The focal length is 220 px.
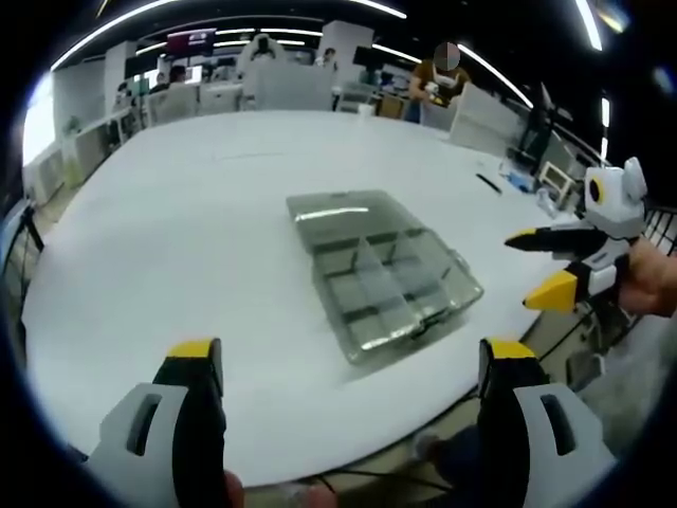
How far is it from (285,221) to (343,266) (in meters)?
0.118

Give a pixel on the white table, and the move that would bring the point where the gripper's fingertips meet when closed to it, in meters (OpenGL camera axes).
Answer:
(179, 233), offset (-0.243, 0.069, -0.135)

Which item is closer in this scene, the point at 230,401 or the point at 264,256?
the point at 230,401

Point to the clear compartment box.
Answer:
(383, 273)

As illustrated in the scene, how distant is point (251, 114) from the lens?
32.31 inches

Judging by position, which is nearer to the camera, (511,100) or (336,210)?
(336,210)

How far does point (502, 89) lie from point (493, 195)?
524.9 centimetres

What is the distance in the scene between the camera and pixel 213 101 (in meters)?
1.821

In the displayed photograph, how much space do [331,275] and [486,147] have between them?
1470 millimetres

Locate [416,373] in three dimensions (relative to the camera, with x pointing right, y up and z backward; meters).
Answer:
(0.067, -0.125, -0.189)

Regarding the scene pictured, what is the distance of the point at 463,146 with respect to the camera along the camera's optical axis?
42.87 inches

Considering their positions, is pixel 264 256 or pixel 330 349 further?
pixel 264 256

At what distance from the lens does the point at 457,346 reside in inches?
8.47

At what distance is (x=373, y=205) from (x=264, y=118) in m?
0.737

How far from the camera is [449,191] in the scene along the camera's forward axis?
20.31 inches

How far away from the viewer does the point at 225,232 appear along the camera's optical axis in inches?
11.03

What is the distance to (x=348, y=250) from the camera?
25.0 centimetres

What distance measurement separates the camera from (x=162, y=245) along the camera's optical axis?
0.237 metres

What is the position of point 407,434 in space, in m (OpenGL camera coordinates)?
(0.053, -0.168, -0.142)
